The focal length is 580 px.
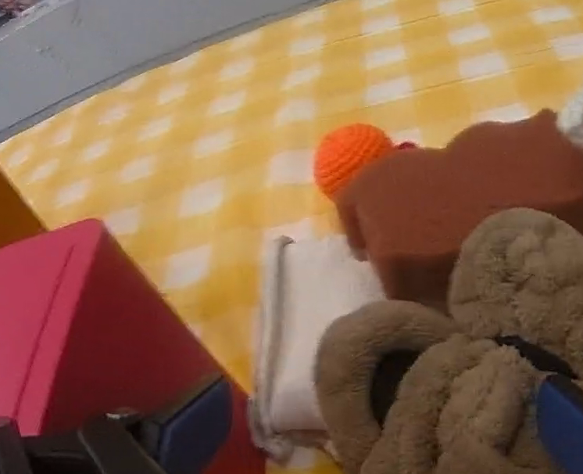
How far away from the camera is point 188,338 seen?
0.200 m

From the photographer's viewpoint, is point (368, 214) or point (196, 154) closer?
point (368, 214)

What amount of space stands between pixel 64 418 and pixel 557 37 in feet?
1.208

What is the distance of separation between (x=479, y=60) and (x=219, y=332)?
242 mm

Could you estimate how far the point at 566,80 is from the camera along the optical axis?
31.9 centimetres

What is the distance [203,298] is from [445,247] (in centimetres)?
14.6

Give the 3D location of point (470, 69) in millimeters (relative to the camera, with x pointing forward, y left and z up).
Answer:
(362, -115, 111)

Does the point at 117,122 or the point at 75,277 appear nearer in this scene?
the point at 75,277

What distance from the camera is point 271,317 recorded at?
0.814 ft

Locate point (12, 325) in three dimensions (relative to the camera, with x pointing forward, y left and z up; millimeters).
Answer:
(158, 83, -25)

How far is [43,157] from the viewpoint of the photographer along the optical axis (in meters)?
0.527

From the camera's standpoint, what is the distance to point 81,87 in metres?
1.861

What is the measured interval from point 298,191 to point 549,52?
187 mm

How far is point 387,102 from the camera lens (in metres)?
0.369

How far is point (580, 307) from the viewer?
15.8cm

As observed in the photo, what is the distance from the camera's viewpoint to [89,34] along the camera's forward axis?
1726 mm

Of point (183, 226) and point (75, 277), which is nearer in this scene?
point (75, 277)

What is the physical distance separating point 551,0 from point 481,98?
0.138 metres

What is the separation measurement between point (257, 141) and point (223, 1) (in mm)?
1419

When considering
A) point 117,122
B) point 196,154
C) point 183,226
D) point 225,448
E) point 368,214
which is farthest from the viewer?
point 117,122

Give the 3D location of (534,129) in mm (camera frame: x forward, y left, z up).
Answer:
(247, -109, 50)

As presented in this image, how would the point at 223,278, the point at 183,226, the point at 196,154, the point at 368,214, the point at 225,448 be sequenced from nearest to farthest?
the point at 225,448, the point at 368,214, the point at 223,278, the point at 183,226, the point at 196,154

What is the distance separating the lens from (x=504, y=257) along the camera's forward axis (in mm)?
175
